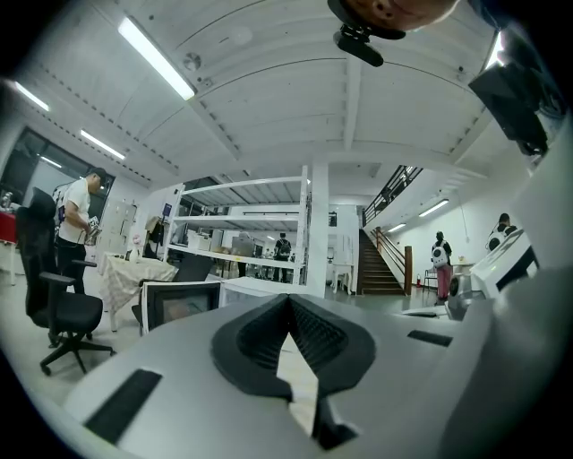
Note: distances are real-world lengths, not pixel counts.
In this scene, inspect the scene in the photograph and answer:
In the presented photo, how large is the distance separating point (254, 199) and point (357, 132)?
1802 mm

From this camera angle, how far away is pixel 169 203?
3.864 metres

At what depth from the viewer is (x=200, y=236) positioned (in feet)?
5.902

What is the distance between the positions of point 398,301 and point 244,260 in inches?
127.06

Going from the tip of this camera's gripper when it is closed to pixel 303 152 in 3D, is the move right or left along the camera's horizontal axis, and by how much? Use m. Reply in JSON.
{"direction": "right", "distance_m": 0.255}

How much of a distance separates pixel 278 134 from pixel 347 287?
360.6cm

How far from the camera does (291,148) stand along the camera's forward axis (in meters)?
2.023

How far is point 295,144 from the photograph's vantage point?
2.008 meters

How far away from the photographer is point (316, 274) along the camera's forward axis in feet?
4.762

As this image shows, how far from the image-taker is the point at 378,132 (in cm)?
147.9

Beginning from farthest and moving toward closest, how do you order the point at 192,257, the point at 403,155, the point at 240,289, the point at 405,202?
1. the point at 405,202
2. the point at 403,155
3. the point at 192,257
4. the point at 240,289

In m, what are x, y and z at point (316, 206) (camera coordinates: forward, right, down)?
(1.631, 0.360, -0.276)

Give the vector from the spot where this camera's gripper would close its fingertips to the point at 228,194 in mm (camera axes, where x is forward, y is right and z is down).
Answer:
(1658, -824, -541)

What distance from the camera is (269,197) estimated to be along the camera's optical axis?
182.2 cm

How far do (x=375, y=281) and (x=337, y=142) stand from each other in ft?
11.919

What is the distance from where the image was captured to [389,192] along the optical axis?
13.911ft

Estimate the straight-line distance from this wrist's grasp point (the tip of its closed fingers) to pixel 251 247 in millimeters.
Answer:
1668

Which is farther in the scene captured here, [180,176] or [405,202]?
[405,202]

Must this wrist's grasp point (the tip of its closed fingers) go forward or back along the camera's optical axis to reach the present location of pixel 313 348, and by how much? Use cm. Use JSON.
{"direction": "back", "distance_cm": 3.9}

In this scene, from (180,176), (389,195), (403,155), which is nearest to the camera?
(403,155)

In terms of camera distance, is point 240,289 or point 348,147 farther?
point 348,147

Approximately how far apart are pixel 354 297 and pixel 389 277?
151.5 cm

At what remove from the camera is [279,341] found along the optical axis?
8.8 cm

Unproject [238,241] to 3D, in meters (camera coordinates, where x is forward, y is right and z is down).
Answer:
(1.637, -0.611, 0.159)

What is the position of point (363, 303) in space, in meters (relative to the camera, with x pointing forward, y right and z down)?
(2.281, 1.503, 1.480)

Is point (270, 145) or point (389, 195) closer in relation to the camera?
point (270, 145)

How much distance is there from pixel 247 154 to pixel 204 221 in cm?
144.3
